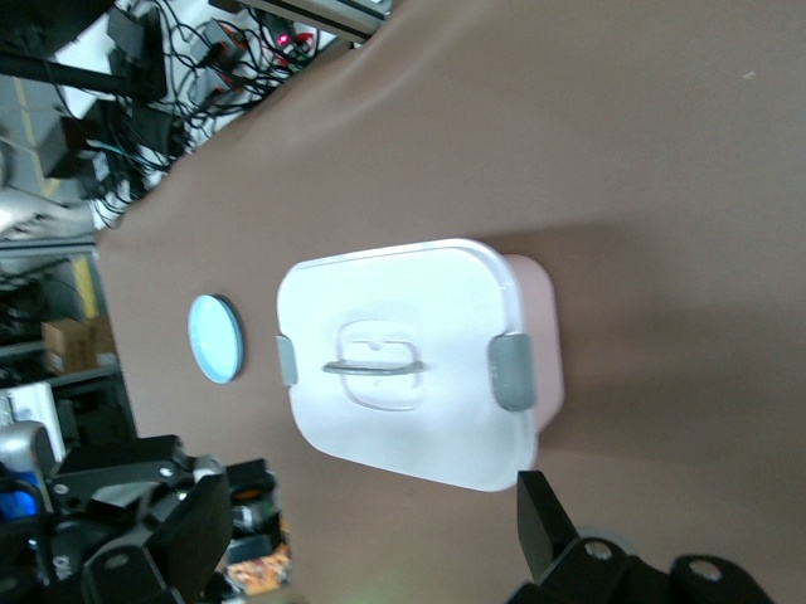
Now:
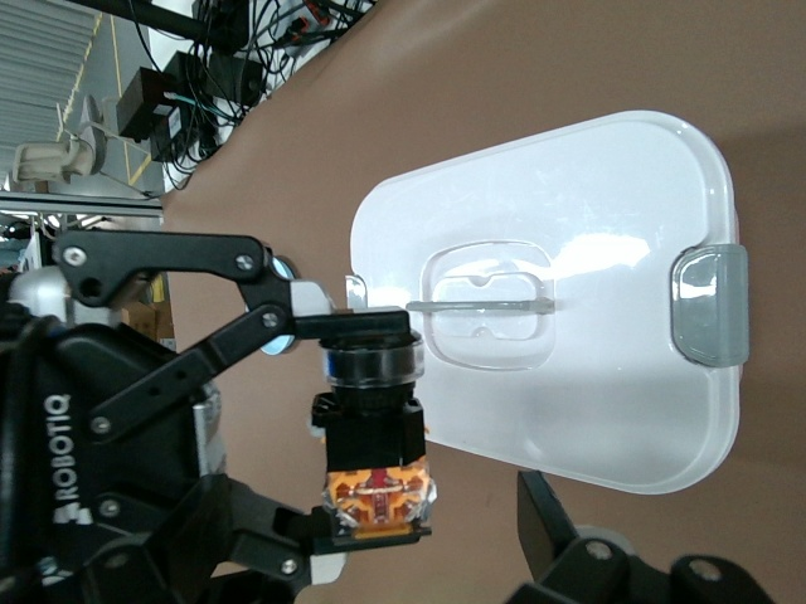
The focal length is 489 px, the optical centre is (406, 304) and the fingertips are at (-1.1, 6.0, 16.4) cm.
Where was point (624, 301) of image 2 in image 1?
[463, 367]
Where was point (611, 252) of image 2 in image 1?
[454, 334]
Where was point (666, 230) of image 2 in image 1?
[483, 323]
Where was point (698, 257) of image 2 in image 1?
[501, 342]
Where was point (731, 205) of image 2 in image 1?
[520, 307]
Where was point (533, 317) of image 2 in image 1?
[411, 375]
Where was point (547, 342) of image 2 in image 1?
[421, 392]
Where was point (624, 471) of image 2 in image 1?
[472, 477]
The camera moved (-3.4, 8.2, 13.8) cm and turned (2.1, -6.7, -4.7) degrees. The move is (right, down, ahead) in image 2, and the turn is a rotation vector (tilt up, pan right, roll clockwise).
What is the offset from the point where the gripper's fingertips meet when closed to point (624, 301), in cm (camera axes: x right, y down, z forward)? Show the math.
Same point in image 1: (463, 367)
Lens distortion: small
Corrected for the turn = (463, 367) rotated by (-2.1, 6.7, 4.7) degrees = (516, 394)
Shift in x = 516 - 624 = -108 px
Pixels from centre = 516 - 406 = 110 px
Depth = (focal length * move right - pixels from centre * move ahead) / shift = (489 * (-3.4) - 110 * 13.8) / (-108) = (-1662.6 - 1518) / (-108) = -3180.6 / (-108) = 29.4 cm
Right of the camera = (x - centre x) * depth / focal length = (624 - 406) * 29.4 / 489 = 13.1 cm
Down from the camera = (y - centre y) * depth / focal length = (301 - 304) * 29.4 / 489 = -0.2 cm
From the fingertips = (right, down, depth) - fingertips = (13.1, -0.2, 29.4) - (-1.1, 6.0, 16.4) = (14.2, -6.2, 13.0) cm
Would the fingertips close on that exact spot? no
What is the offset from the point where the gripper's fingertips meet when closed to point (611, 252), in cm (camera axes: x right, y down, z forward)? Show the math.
Same point in image 1: (454, 334)
Lens distortion: small
Corrected for the turn = (454, 334) rotated by (-2.1, 6.7, 4.7) degrees = (509, 359)
Shift in y = 359 - 252 = 107 px
Pixels from centre = 359 - 304 = 55 px
Depth = (focal length * move down - pixels from centre * move ahead) / shift = (489 * 8.2 - 55 * 13.8) / 107 = (4009.8 - 759) / 107 = 3250.8 / 107 = 30.4 cm
Right of the camera ~ 12.9 cm
Down from the camera ~ -3.2 cm
From the fingertips = (right, down, depth) - fingertips = (12.9, -3.2, 30.4) - (-1.1, 6.0, 16.4) = (14.0, -9.2, 14.0) cm
Would the fingertips close on that exact spot? no
